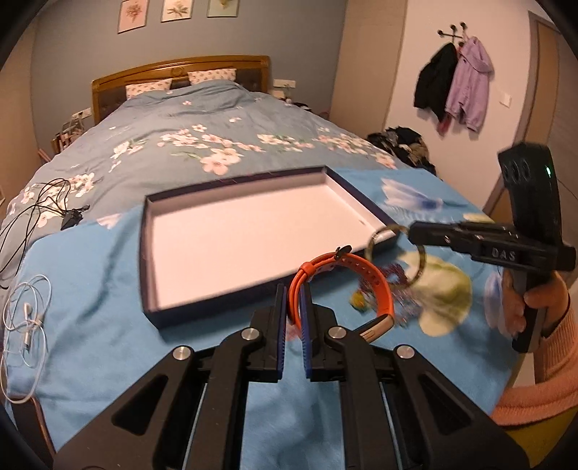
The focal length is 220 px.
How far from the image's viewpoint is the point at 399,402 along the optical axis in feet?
0.162

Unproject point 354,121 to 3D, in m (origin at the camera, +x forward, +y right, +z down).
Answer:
(2.148, 0.686, -1.217)

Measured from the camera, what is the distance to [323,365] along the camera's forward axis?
0.218 feet

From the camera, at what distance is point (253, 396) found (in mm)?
133

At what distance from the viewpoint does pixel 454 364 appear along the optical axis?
15.3 centimetres

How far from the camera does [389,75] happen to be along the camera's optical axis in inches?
60.47

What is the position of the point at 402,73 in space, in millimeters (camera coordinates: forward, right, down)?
(1411, 980, -1413)

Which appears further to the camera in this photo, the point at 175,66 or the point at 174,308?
the point at 175,66

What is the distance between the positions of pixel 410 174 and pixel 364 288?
417mm

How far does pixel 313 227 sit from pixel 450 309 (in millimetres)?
211

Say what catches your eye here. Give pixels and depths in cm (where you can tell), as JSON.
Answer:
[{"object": "white cord", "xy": [25, 318]}, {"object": "dark blue tray", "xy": [188, 315], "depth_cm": 16.6}, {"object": "orange wristband", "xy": [372, 280], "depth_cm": 14.3}, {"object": "bangle", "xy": [419, 268]}]

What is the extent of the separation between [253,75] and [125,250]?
219.9cm

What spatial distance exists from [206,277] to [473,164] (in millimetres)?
1753

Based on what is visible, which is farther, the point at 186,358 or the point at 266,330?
the point at 266,330

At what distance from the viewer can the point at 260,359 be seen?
7.0 cm

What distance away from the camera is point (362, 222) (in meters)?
0.315

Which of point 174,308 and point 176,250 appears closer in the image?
point 174,308

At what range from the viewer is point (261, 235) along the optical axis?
269 millimetres
